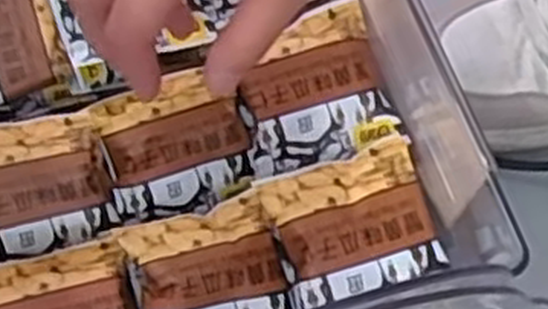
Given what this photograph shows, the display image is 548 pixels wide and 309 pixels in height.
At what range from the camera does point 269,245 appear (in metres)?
0.373

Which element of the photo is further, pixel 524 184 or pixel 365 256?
pixel 524 184

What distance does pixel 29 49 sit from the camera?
0.428 m

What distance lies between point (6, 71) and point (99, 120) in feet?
0.225

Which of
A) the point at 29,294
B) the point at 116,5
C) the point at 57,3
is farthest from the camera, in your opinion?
the point at 57,3

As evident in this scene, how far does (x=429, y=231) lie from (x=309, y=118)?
0.072 meters

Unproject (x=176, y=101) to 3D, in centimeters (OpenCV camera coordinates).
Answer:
(-4.3, -2.3, 39.1)

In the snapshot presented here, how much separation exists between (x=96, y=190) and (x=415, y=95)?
149 millimetres

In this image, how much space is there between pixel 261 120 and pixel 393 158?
60 mm

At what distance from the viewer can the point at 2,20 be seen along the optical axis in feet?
1.415

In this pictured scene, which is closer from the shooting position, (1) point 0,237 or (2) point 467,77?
(1) point 0,237

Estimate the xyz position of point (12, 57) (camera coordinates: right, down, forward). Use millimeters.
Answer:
(-126, -47, 424)

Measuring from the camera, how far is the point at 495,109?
42.9 centimetres

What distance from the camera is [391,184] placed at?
1.253 feet

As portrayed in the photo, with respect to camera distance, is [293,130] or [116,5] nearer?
[116,5]

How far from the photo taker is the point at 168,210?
1.301 ft

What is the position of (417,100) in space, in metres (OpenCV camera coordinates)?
(0.065, -0.024, 0.409)

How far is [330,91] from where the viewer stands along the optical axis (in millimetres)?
403

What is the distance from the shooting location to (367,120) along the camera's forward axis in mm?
405

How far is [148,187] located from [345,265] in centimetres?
9.2

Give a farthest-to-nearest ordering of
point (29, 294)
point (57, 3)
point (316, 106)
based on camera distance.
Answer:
point (57, 3)
point (316, 106)
point (29, 294)

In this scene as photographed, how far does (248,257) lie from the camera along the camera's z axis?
36.8 cm

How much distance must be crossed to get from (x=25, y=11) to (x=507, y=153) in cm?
25.0
